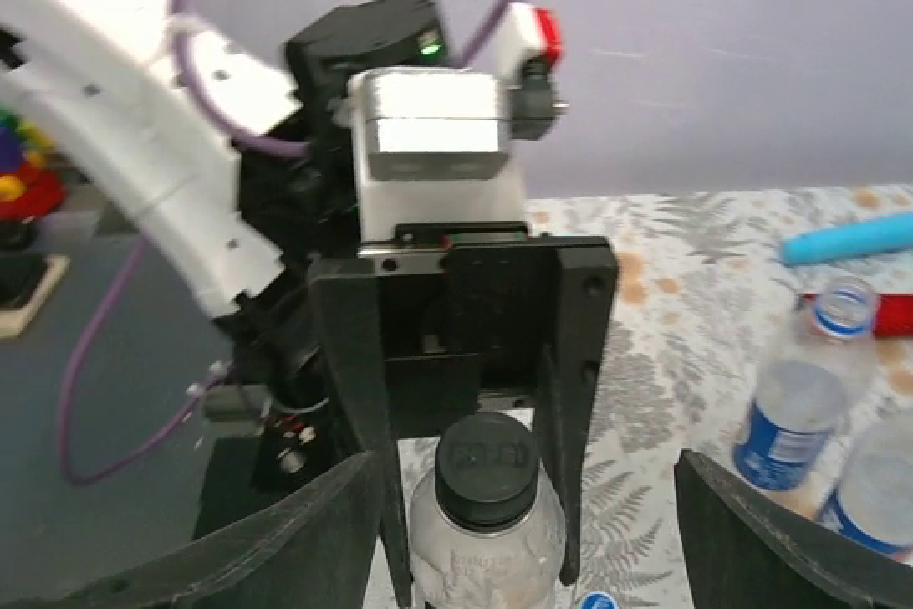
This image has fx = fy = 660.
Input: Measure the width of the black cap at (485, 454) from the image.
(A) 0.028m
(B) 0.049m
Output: A
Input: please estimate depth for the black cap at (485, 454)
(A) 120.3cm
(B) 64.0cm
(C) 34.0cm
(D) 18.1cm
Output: D
